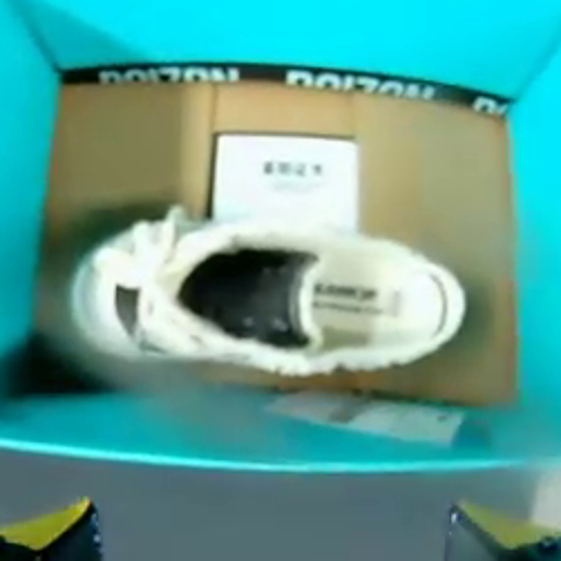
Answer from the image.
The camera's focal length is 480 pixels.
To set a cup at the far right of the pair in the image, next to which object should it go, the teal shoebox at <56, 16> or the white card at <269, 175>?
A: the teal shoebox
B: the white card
B
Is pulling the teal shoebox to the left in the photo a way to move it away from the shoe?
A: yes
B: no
A
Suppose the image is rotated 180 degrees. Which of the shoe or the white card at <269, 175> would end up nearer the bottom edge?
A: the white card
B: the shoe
A
